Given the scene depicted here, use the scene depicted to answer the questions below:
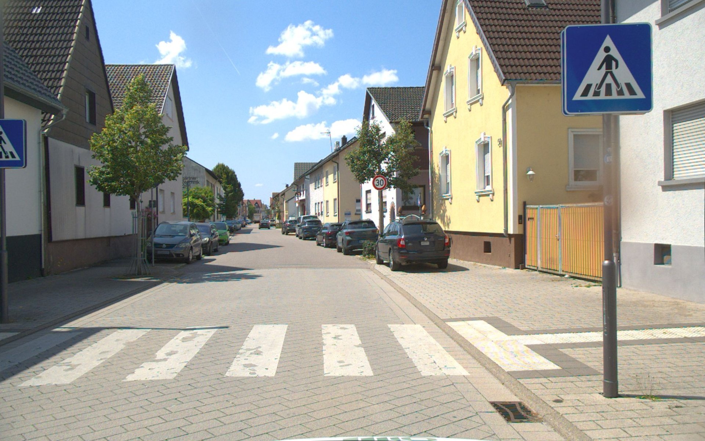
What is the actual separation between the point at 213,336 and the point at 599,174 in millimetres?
13432

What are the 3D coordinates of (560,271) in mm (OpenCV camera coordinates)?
(5194, 1316, 15188)

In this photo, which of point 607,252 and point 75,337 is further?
point 607,252

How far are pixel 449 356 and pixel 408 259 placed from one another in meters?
10.5

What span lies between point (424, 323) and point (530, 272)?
7937mm

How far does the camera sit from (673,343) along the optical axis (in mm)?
7097

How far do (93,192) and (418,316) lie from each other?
616 inches

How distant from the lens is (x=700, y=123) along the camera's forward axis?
1042 centimetres

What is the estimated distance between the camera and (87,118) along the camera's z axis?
2169 centimetres

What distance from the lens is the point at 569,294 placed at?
1156 cm

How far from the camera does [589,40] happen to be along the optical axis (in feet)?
16.9

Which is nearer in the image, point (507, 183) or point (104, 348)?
point (104, 348)

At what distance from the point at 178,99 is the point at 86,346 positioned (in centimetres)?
3459

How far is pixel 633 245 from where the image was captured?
40.0ft

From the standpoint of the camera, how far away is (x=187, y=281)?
659 inches

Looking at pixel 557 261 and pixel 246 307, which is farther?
pixel 557 261

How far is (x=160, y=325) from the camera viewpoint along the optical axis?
9.20m

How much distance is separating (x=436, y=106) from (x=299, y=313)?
50.3 feet

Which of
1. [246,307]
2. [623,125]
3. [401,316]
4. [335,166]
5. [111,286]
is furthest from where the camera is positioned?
[335,166]

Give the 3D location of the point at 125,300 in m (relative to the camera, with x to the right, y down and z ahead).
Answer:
(-5.01, 1.71, 12.76)

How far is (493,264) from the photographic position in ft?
61.2

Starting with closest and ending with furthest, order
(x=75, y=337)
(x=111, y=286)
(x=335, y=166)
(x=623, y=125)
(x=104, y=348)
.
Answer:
(x=104, y=348)
(x=75, y=337)
(x=623, y=125)
(x=111, y=286)
(x=335, y=166)

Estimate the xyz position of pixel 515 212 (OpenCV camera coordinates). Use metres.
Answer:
(4.55, -0.12, 17.14)
